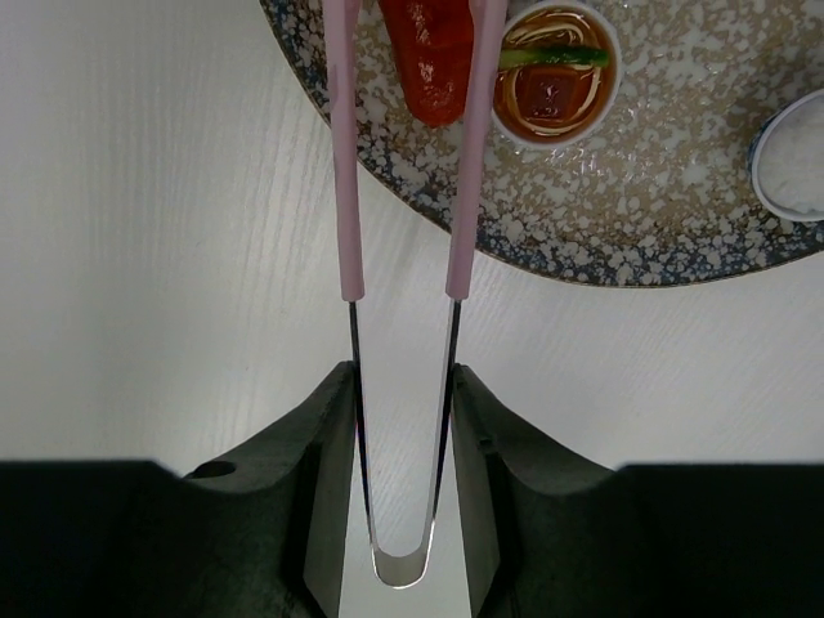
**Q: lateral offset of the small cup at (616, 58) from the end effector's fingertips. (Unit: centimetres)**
right: 6.3 cm

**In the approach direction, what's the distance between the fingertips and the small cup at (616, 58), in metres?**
approximately 0.075 m

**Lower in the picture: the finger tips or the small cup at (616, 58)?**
the finger tips

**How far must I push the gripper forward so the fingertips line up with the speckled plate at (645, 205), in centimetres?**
approximately 7.6 cm

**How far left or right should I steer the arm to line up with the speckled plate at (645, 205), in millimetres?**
right: 91 mm

